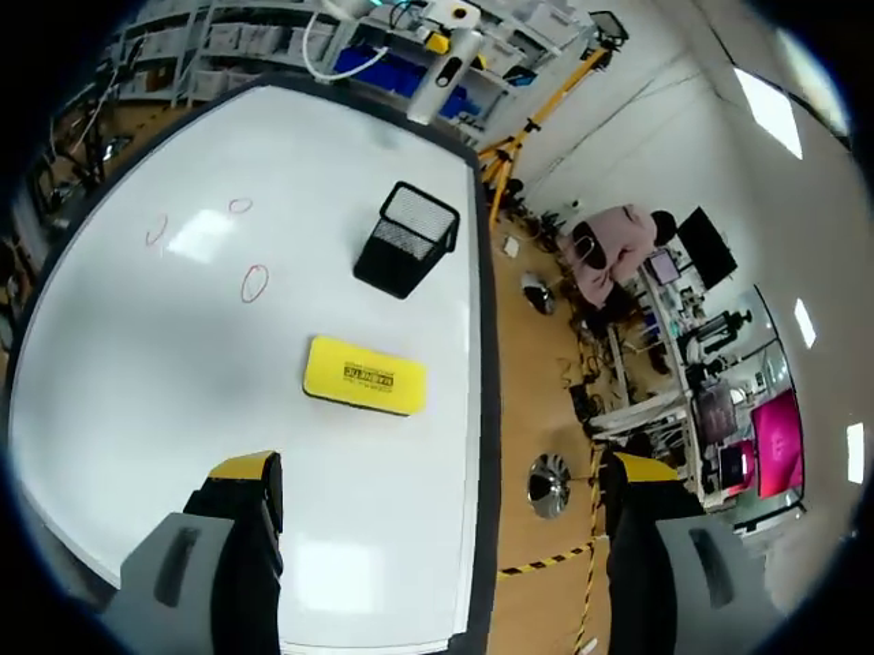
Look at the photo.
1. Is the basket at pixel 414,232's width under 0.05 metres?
No.
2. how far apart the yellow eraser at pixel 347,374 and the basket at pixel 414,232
0.137 metres.
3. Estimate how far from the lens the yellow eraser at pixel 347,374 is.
0.234 metres.
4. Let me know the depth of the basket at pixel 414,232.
0.243 metres.
